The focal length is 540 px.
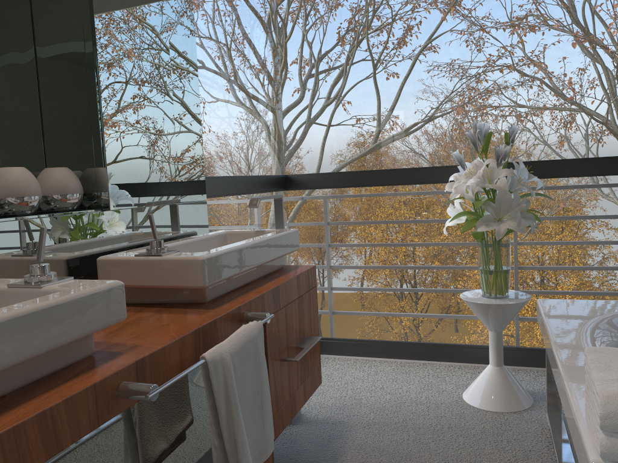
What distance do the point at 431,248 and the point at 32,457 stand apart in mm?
49664

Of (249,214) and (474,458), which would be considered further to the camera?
(249,214)

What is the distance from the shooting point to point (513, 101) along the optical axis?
1596cm

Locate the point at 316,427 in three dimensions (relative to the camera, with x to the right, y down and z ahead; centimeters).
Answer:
(3, 85, 226)

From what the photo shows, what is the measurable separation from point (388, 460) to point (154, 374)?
3.93 feet

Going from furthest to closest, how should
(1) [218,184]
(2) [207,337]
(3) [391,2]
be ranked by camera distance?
(3) [391,2] > (1) [218,184] > (2) [207,337]

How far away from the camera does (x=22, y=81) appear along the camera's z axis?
1.64m

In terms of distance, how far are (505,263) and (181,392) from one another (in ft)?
5.20

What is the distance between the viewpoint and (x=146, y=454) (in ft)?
3.79

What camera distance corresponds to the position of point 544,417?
7.37 ft

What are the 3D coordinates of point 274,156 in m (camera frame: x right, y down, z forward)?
(-0.97, -1.94, 14.91)

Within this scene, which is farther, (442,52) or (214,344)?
(442,52)

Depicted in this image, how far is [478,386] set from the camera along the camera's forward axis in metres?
2.42

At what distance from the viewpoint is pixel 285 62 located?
1462 cm

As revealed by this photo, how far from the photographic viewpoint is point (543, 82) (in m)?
13.2

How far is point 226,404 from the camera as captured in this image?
1.21 meters

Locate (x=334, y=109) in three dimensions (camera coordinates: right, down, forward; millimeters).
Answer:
(742, -3381, 15485)

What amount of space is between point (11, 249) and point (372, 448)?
57.5 inches

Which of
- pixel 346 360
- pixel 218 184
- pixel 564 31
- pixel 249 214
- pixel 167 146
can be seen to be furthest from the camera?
pixel 249 214

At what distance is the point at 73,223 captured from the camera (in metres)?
1.53

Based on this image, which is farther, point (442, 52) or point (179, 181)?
point (442, 52)

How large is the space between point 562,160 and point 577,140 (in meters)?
1.72

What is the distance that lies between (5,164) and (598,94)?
4124 mm
